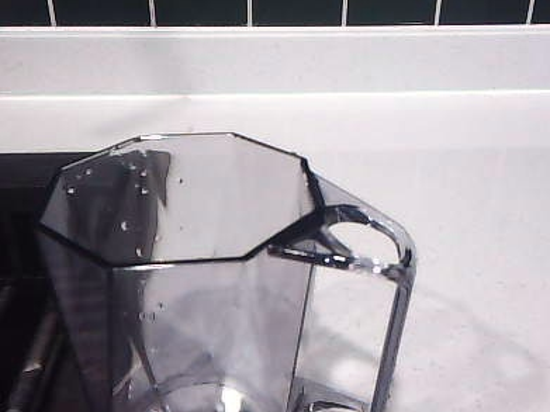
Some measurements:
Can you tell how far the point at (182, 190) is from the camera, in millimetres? Roughly 215 mm.
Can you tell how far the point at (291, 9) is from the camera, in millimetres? Roughly 510 mm.
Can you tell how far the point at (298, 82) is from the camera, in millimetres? Roughly 526 mm.
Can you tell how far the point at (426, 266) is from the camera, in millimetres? Roughly 325 mm.
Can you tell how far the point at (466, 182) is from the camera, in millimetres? Roughly 405 mm.
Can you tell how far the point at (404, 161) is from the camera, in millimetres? Roughly 431 mm.
